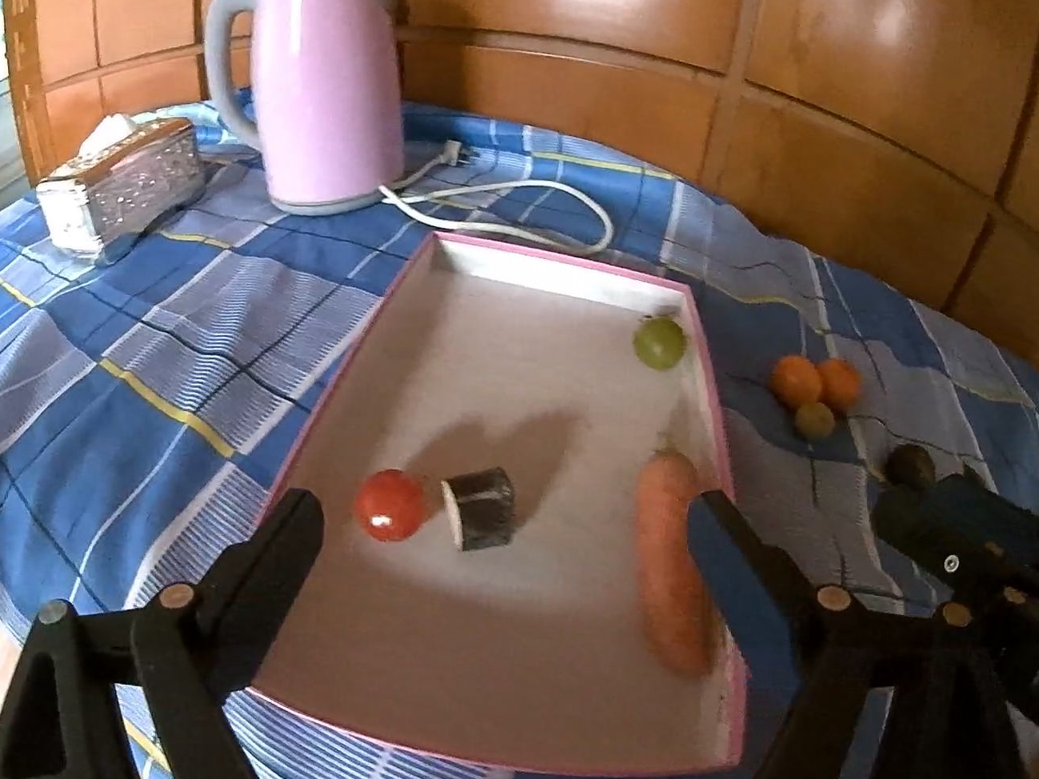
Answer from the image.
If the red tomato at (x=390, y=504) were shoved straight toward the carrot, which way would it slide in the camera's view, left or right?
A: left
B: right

B

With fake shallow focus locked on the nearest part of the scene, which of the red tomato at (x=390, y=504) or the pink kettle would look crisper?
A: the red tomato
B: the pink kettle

A

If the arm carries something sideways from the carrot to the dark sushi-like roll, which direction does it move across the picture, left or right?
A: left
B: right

A

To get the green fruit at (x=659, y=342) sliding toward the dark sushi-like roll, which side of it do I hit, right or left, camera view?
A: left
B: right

B

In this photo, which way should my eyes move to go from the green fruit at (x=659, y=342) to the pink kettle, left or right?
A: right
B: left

B

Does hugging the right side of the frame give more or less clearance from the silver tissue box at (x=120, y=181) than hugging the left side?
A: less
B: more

B

